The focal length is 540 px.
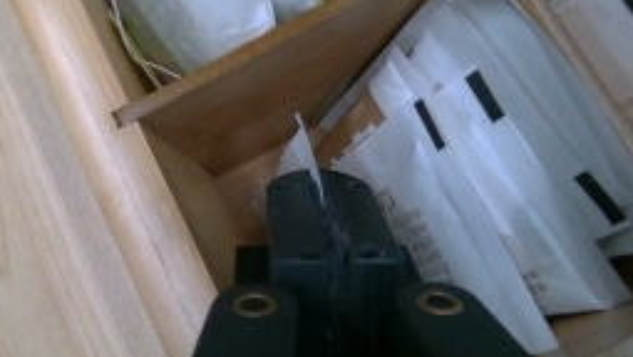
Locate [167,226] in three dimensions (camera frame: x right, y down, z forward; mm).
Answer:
(-25, 8, 88)

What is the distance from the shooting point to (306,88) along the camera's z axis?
11.9 cm

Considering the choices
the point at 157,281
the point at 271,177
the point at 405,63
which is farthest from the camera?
the point at 271,177

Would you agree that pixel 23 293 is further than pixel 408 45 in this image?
Yes

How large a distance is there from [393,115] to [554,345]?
50 mm

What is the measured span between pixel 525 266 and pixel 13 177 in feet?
0.50

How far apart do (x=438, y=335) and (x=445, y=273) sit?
4.2 cm

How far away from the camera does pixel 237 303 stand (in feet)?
0.26

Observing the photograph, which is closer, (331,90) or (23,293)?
(331,90)

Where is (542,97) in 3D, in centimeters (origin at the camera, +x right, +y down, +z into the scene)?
(3.9, -1.4, 9.7)

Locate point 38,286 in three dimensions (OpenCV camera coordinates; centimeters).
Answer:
(-8.7, 3.4, 16.1)

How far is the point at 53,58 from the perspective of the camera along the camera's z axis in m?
0.09

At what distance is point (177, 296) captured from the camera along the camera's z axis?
8.6 centimetres

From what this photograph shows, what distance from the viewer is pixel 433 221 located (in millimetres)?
106

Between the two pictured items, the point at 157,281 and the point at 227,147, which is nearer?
the point at 157,281

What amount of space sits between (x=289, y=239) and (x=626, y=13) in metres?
0.07

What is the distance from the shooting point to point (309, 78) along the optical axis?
4.50 inches

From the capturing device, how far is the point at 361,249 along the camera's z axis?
8.2 cm

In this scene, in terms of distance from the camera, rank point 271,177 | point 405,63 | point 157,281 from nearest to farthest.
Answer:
point 157,281, point 405,63, point 271,177

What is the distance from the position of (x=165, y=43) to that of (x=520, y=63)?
0.228 ft

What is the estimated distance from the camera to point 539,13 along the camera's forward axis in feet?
0.31

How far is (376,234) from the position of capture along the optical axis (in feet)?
0.31

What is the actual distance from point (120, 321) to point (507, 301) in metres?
0.11
